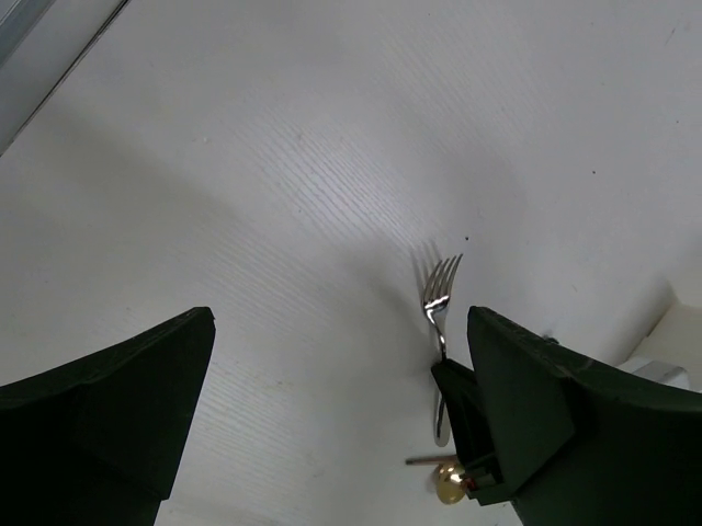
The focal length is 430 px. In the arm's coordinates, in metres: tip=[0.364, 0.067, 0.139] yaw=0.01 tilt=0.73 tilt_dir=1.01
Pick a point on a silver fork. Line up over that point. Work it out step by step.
Silver fork: pixel (437, 290)
Where the gripper would land: (252, 242)
Offset right in the picture ≈ 0.138 m
Offset up in the picture ≈ -0.053 m
Picture right, in the arm's axes = (cos(yaw), sin(yaw)) = (cos(0.01), sin(0.01)) = (1.000, 0.010)
Picture up, in the arm's axes = (-sin(yaw), cos(yaw)) = (-0.010, 1.000)
Move = offset right × picture right + offset up × picture up = 0.138 × (1.000, 0.010) + (-0.053) × (-0.010, 1.000) = (0.139, -0.052) m
Target = tip + move = (0.364, 0.067) + (0.139, -0.052) = (0.503, 0.015) m
Length of the move = √(0.139² + (-0.052)²) = 0.148 m
Already lined up (within 0.02 m)? 0.148 ≥ 0.02, so no
